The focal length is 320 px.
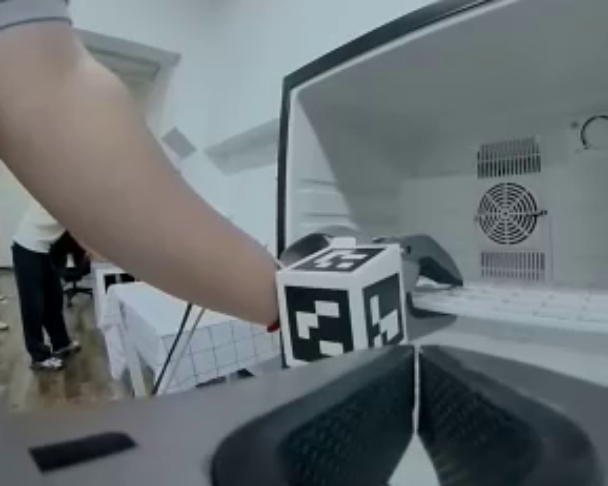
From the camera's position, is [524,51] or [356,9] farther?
[356,9]

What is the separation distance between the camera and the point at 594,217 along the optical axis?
25.9 cm

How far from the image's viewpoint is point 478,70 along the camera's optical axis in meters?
0.24

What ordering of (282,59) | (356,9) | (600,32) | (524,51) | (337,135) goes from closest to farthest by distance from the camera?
(600,32)
(524,51)
(337,135)
(356,9)
(282,59)

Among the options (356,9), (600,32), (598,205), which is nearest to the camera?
(600,32)

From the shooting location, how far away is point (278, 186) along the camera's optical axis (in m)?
0.39

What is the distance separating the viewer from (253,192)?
1.91m

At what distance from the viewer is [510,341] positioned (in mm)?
359

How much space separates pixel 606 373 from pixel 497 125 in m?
0.36

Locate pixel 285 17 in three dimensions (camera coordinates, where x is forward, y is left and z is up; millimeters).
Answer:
(1375, 161, 1089)

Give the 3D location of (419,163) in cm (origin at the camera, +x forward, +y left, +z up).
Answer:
(45.9, -17.7, 12.4)

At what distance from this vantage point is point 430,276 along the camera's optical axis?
0.975 ft

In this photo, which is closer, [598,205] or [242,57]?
[598,205]

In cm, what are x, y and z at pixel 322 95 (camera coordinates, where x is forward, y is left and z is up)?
(35.9, -1.5, 17.5)

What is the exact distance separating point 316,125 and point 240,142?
5.130 feet

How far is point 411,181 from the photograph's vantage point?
47.3 centimetres

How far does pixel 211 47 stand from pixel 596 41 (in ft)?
8.43

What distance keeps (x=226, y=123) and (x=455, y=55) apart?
184.5cm

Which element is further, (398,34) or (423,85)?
(423,85)

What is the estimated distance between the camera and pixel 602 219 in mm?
251

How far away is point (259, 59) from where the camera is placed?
5.111 feet

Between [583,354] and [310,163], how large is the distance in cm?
41.6

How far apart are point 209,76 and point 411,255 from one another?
2421mm
